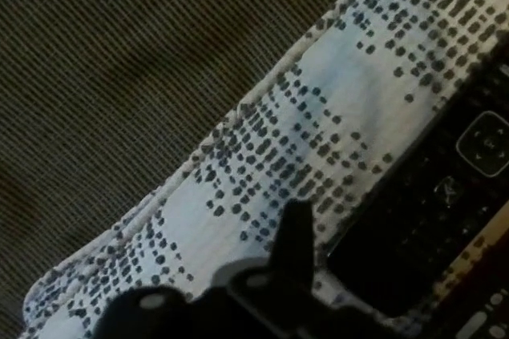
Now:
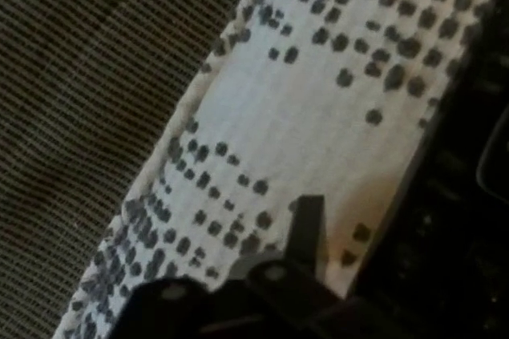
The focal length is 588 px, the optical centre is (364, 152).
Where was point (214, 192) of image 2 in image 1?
[308, 115]
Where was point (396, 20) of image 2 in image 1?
[434, 48]
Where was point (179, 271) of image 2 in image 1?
[278, 153]
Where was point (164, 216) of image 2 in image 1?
[273, 120]
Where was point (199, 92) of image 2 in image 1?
[302, 49]
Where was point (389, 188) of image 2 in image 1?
[408, 138]
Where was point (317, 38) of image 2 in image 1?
[387, 45]
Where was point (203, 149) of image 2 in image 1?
[304, 88]
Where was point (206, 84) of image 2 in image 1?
[307, 45]
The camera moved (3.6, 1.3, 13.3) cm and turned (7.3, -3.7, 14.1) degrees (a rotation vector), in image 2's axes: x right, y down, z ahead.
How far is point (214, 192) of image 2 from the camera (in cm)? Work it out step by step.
Same point in image 1: (308, 115)
Lens distortion: small
Without the rotation = (308, 115) rotated by (-7.3, 3.7, -14.1) degrees = (348, 199)
Parallax in x = 348 - 214 = 134 px
Pixels from centre = 348 - 364 = -16 px
Depth = (focal length * move right - pixels from centre * move ahead) / parallax = (588 * 3.6 - (-16) * 13.3) / 134 = (2116.8 - (-212.8)) / 134 = 2329.6 / 134 = 17.4 cm
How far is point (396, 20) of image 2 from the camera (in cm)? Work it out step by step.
Same point in image 1: (434, 48)
Lens distortion: small
Without the rotation = (434, 48) rotated by (-7.3, 3.7, -14.1) degrees = (453, 104)
Parallax in y = 104 - 20 = 84 px
Pixels from centre = 104 - 152 = -48 px
Depth = (focal length * move down - pixels from centre * move ahead) / parallax = (588 * 1.3 - (-48) * 13.3) / 84 = (764.4 - (-638.4)) / 84 = 1402.8 / 84 = 16.7 cm
